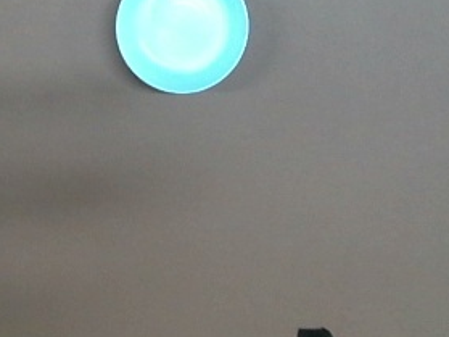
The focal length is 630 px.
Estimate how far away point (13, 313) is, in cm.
66.4
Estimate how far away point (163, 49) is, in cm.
60.2
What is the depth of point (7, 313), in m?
0.665
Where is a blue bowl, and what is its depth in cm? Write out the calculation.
Pixel: (181, 21)
Edge pixels: (116, 26), (248, 26)
Size in the image = 248 - 116 = 132 px
Physical size: about 12.2 cm
Distance from the camera = focal length * physical size / size in the image = 630 * 12.2 / 132 = 58.2 cm
